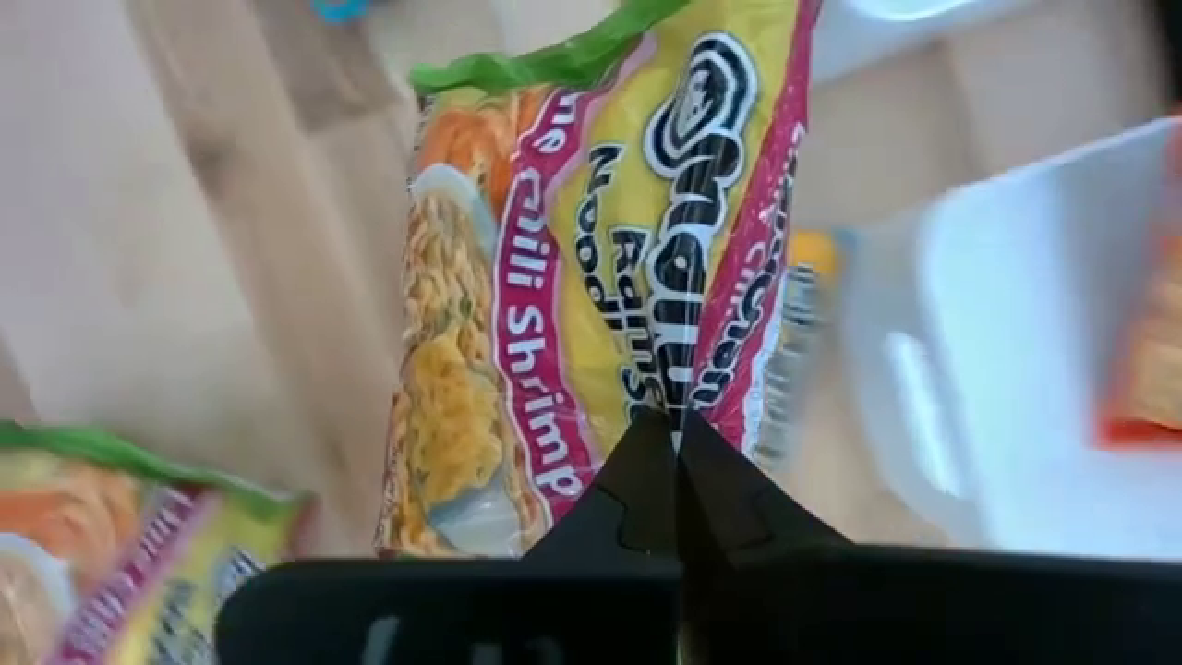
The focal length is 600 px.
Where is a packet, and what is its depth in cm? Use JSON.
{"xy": [597, 259], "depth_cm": 11.2}
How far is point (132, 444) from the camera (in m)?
0.21
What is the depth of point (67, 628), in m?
0.19
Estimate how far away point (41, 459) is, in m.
0.20
